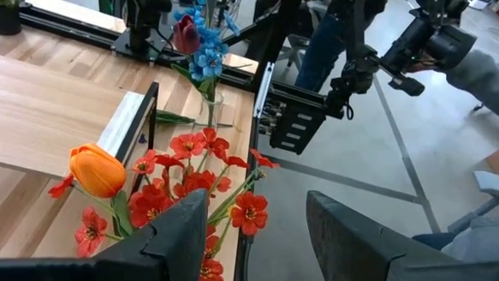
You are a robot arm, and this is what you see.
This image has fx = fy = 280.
If the image were rotated 180 degrees in its own plane, which side of the orange tulip at (98, 170) would the dark maroon tulip at (185, 31) be on, right or left? left
If this photo were printed on thin paper and viewed from the back against a light, which side would the orange tulip at (98, 170) be on, left or right? right
If the picture were mirrored top-to-bottom, would the dark maroon tulip at (185, 31) then sit nearer the bottom edge than the orange tulip at (98, 170)? yes
If this photo were flipped upside down, would the orange tulip at (98, 170) appear below the dark maroon tulip at (185, 31)? no
